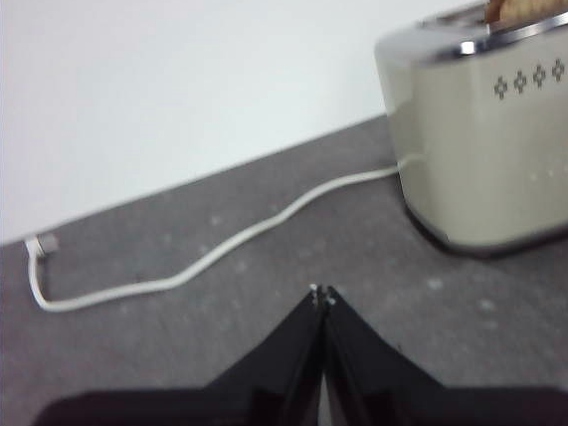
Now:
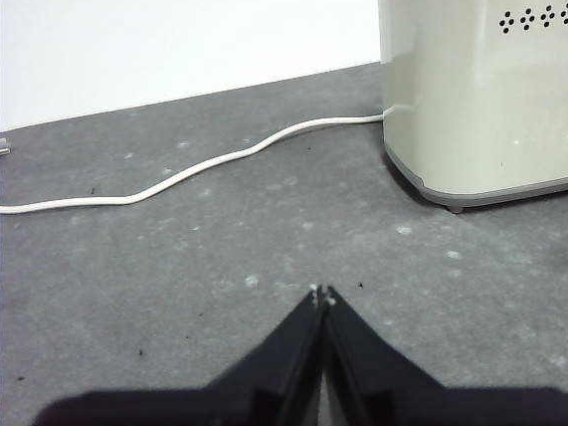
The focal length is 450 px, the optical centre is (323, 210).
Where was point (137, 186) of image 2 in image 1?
[178, 267]
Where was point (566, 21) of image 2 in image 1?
[558, 76]
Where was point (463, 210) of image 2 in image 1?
[490, 256]
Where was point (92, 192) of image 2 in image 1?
[137, 278]
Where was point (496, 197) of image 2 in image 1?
[521, 241]
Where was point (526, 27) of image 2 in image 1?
[520, 87]
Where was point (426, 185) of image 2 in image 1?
[449, 236]
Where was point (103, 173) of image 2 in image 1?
[146, 258]
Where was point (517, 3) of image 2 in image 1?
[508, 68]
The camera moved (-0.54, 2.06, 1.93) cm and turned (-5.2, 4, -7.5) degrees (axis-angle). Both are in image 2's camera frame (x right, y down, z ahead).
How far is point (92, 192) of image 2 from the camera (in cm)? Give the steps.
Match in image 1: (137, 278)
Lens distortion: small
Corrected for the turn = (137, 278) rotated by (5.2, -4, 7.5) degrees = (96, 211)
Shift in y = 211 - 192 = 19 px
Pixels from centre = 211 - 210 = 1 px
Depth = (focal length * move down - pixels from centre * move ahead) / shift = (450 * 2.06 - 1 * 1.93) / 19 = (927 - 1.93) / 19 = 925.07 / 19 = 48.7 cm
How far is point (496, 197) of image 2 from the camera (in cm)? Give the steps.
Match in image 1: (521, 241)
Lens distortion: small
Corrected for the turn = (521, 241) rotated by (5.2, -4, 7.5) degrees = (481, 223)
Shift in y = 223 - 197 = 26 px
Pixels from centre = 223 - 210 = 13 px
Depth = (focal length * move down - pixels from centre * move ahead) / shift = (450 * 2.06 - 13 * 1.93) / 26 = (927 - 25.09) / 26 = 901.91 / 26 = 34.7 cm
